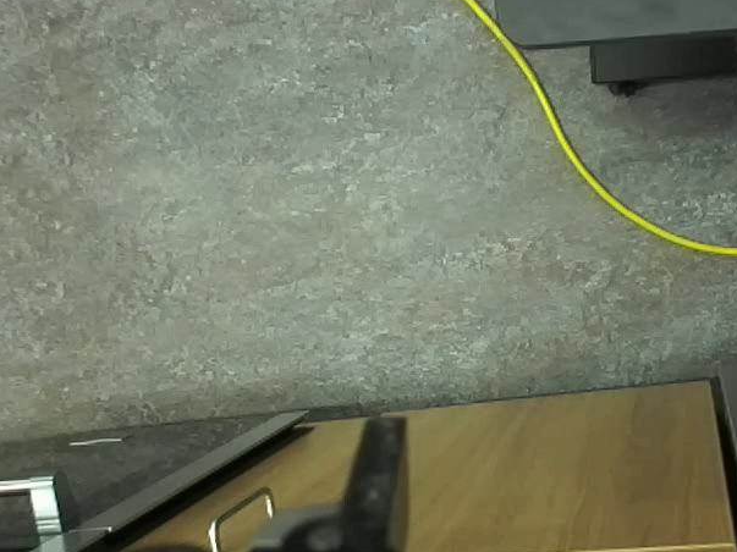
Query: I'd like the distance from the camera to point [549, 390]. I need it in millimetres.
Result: 1292 millimetres
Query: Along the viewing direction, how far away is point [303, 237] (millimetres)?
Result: 1421 millimetres
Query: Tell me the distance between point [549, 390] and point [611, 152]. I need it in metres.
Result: 0.356 metres
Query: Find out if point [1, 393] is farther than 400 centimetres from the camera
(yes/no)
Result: no
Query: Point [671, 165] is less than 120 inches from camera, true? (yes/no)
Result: yes
